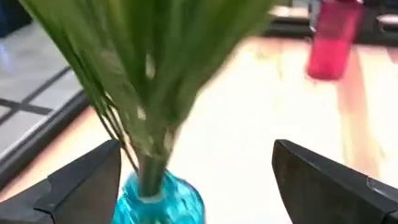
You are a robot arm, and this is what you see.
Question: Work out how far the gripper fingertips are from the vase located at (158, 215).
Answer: 5.5 cm

